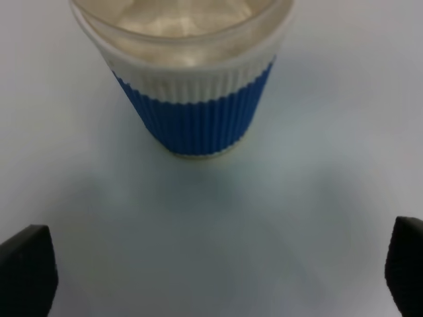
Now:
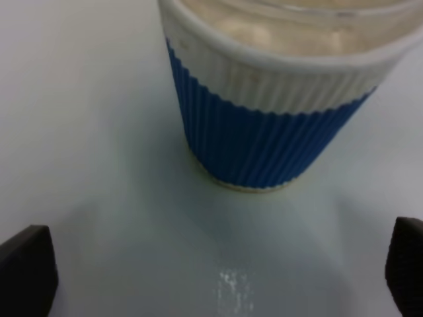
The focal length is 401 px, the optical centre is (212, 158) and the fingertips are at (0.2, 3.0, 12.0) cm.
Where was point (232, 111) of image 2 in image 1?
[160, 106]
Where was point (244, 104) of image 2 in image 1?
[167, 99]
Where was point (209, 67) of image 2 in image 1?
[134, 78]
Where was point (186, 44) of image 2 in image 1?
[113, 63]
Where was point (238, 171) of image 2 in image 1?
[184, 145]
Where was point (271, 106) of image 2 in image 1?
[186, 99]
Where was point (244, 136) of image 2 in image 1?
[176, 120]
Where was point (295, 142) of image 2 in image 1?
[217, 118]
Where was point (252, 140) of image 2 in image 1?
[183, 122]
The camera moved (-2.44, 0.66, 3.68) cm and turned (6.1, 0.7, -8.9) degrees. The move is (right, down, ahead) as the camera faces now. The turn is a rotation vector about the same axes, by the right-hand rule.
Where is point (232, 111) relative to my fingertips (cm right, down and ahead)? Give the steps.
Match in image 1: (160, 106)
Lens distortion: small
Corrected for the turn = (160, 106) rotated by (-6.1, -0.7, 8.9) degrees = (161, 141)
Disparity in x = 161 − 232 = -71 px
Pixels from centre = 161 − 212 = -51 px
Depth = (focal length × move right − pixels from centre × move ahead) ÷ disparity = (401 × (-2.44) − (-51) × 3.68) ÷ (-71) = (-978.44 − (-187.68)) ÷ (-71) = -790.76 ÷ (-71) = 11.1 cm
Right of the camera = (x − centre x) × depth ÷ focal length = (232 − 212) × 11.1 ÷ 401 = 0.6 cm
Down from the camera = (y − centre y) × depth ÷ focal length = (111 − 158) × 11.1 ÷ 401 = -1.3 cm
Offset = (right, down, depth) − fingertips = (0.6, -1.3, 11.1) − (0.2, 3.0, 12.0) = (0.4, -4.3, -0.9) cm
Between the fingers? no
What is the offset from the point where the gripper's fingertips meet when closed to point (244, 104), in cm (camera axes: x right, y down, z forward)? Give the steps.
Match in image 1: (167, 99)
Lens distortion: small
Corrected for the turn = (167, 99) rotated by (-6.1, -0.7, 8.9) degrees = (169, 135)
Disparity in x = 169 − 244 = -75 px
Pixels from centre = 169 − 212 = -43 px
Depth = (focal length × move right − pixels from centre × move ahead) ÷ disparity = (401 × (-2.44) − (-43) × 3.68) ÷ (-75) = (-978.44 − (-158.24)) ÷ (-75) = -820.2 ÷ (-75) = 10.9 cm
Right of the camera = (x − centre x) × depth ÷ focal length = (244 − 212) × 10.9 ÷ 401 = 0.9 cm
Down from the camera = (y − centre y) × depth ÷ focal length = (104 − 158) × 10.9 ÷ 401 = -1.5 cm
Offset = (right, down, depth) − fingertips = (0.9, -1.5, 10.9) − (0.2, 3.0, 12.0) = (0.7, -4.5, -1.1) cm
Between the fingers? no
